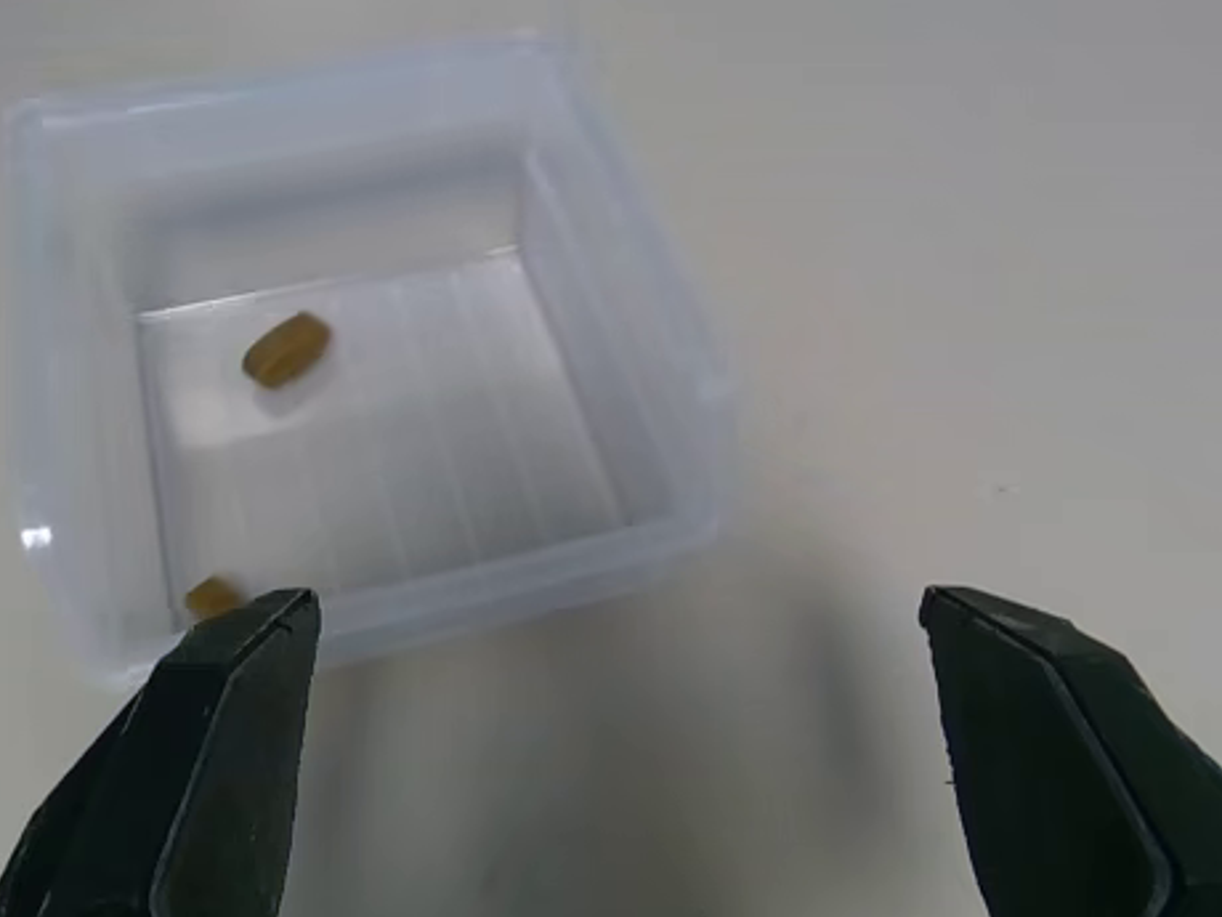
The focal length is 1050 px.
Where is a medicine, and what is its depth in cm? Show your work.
Position in the image: (290, 352)
Edges: (252, 378), (324, 324)
Span in the image = √((324 − 252)² + (378 − 324)²) = 90 px
Real span ≈ 1.7 cm
Depth = focal length × real span / span in the image = 1050 × 1.7 / 90 = 19.8 cm
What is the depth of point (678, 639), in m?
0.17
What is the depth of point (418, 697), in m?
0.17
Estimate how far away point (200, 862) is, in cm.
8.6
